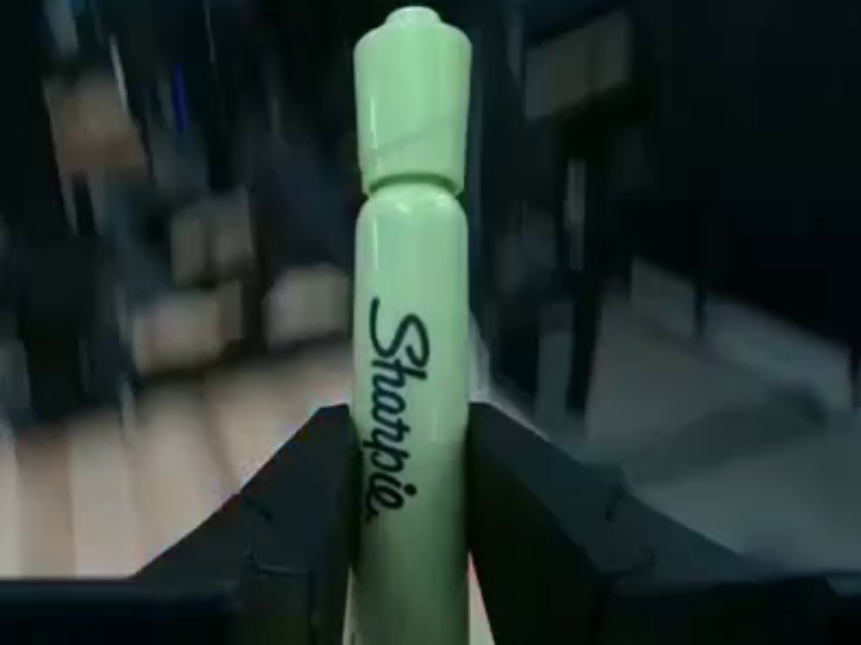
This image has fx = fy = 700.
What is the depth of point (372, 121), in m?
0.107
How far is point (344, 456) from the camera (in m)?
0.086
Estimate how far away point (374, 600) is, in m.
0.095
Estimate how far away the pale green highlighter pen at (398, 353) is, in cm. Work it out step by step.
Physical size ≈ 1.7 cm
Edges: (352, 353), (469, 353)
Apparent size = 469 − 352 = 117 px
Distance = focal length × physical size ÷ apparent size = 700 × 1.7 ÷ 117 = 10.2 cm
